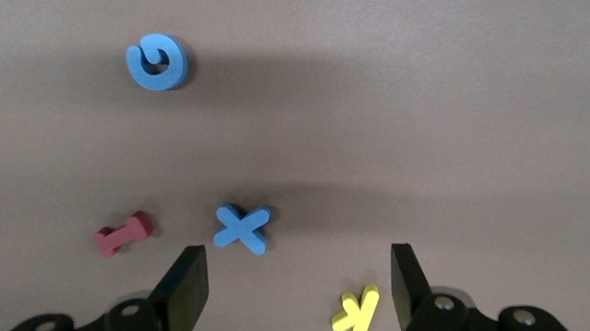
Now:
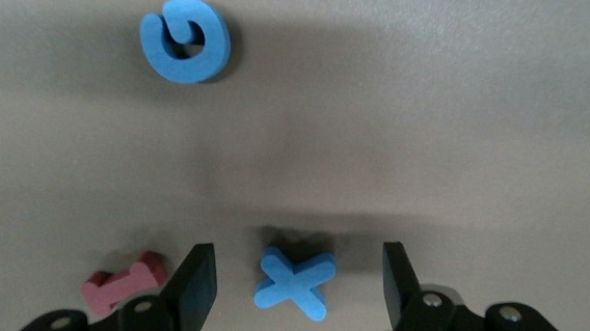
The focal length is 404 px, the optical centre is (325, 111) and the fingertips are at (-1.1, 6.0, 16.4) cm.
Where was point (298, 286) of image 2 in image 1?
[243, 229]
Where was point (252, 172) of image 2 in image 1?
[210, 150]
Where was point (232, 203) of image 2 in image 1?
[199, 174]
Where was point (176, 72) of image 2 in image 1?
[151, 83]
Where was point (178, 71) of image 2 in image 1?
[152, 82]
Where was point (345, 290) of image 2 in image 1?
[279, 229]
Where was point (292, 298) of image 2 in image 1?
[239, 238]
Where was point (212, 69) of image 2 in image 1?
[175, 80]
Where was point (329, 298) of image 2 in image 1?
[267, 236]
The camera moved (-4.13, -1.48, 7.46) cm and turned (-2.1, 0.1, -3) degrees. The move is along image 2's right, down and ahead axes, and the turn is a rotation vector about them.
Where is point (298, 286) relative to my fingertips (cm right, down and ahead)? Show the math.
Same point in image 1: (243, 229)
Lens distortion: small
Corrected for the turn = (243, 229) rotated by (2.1, -0.1, 3) degrees = (237, 209)
Disparity in y = 209 − 286 = -77 px
Pixels from centre = 209 − 111 = 98 px
Depth = (focal length × move down − pixels from centre × move ahead) / disparity = (404 × (-1.48) − 98 × 7.46) / (-77) = (-597.92 − 731.08) / (-77) = -1329 / (-77) = 17.3 cm
Right of the camera = (x − centre x) × depth / focal length = (298 − 325) × 17.3 / 404 = -1.2 cm
Down from the camera = (y − centre y) × depth / focal length = (286 − 111) × 17.3 / 404 = 7.5 cm
From the fingertips = (right, down, depth) − fingertips = (-1.2, 7.5, 17.3) − (-1.1, 6.0, 16.4) = (-0.1, 1.5, 0.9) cm
Would closing now pinch that exact spot? maybe
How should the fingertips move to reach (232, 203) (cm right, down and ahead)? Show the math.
Same point in image 1: (199, 174)
Lens distortion: small
Corrected for the turn = (199, 174) rotated by (2.1, -0.1, 3) degrees = (196, 152)
Disparity in y = 152 − 203 = -51 px
Pixels from centre = 152 − 111 = 41 px
Depth = (focal length × move down − pixels from centre × move ahead) / disparity = (404 × (-1.48) − 41 × 7.46) / (-51) = (-597.92 − 305.86) / (-51) = -903.78 / (-51) = 17.7 cm
Right of the camera = (x − centre x) × depth / focal length = (232 − 325) × 17.7 / 404 = -4.1 cm
Down from the camera = (y − centre y) × depth / focal length = (203 − 111) × 17.7 / 404 = 4.0 cm
From the fingertips = (right, down, depth) − fingertips = (-4.1, 4.0, 17.7) − (-1.1, 6.0, 16.4) = (-3.0, -2.0, 1.3) cm
Would closing now pinch that exact spot? no
